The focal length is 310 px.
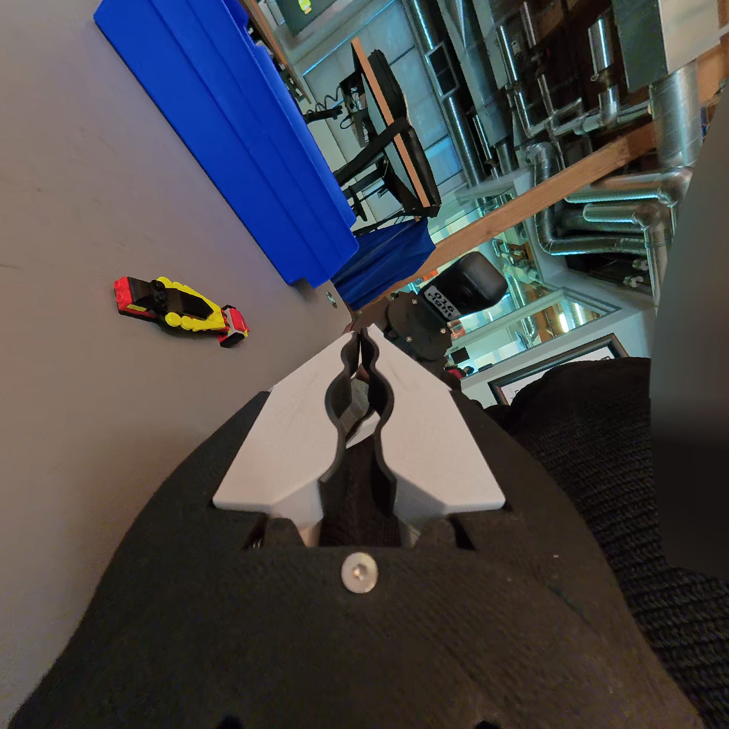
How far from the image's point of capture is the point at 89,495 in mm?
111

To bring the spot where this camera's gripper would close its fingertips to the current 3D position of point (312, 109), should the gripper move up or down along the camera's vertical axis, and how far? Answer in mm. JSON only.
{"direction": "up", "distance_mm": 4141}

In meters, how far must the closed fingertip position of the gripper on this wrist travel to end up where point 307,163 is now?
0.247

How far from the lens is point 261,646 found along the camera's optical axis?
43 millimetres

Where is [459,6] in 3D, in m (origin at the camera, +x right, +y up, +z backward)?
(1.156, 4.332, -3.703)

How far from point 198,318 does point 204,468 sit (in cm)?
13.8

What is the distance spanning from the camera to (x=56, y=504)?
10.2 cm

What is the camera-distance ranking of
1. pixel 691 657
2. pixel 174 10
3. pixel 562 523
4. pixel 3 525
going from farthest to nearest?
pixel 174 10 > pixel 691 657 > pixel 3 525 > pixel 562 523

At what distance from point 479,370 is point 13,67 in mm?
3372

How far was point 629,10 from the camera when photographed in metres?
1.763

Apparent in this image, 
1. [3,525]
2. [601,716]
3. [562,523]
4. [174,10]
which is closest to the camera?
[601,716]

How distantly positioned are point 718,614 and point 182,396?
27.1cm

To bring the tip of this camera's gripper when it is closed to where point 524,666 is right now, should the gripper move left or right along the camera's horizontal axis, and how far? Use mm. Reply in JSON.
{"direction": "right", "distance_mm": 21}

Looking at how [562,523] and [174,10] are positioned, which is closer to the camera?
[562,523]

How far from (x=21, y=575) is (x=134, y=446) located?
51 millimetres

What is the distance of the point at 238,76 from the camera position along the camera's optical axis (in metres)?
0.270

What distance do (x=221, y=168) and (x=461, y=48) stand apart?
561.9 cm

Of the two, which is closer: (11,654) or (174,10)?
(11,654)

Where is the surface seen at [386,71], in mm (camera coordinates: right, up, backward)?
(95, 1282, -1337)

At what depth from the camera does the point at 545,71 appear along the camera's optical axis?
3437 mm

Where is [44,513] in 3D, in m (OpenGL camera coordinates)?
(-0.103, -0.048, -0.099)

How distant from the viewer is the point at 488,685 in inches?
1.55

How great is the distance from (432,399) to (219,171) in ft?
1.144

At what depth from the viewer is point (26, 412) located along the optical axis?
0.347 feet

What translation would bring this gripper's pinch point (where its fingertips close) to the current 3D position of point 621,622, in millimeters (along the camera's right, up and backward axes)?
(40, -55, 105)

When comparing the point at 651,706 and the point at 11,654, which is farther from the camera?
the point at 11,654

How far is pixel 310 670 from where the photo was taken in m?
0.041
